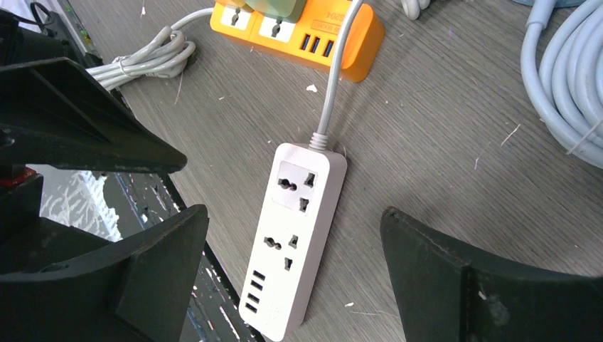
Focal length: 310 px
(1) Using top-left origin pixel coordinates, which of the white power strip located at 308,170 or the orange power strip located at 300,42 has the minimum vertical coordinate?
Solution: The orange power strip
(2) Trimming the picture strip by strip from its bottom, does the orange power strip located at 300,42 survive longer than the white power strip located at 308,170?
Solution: Yes
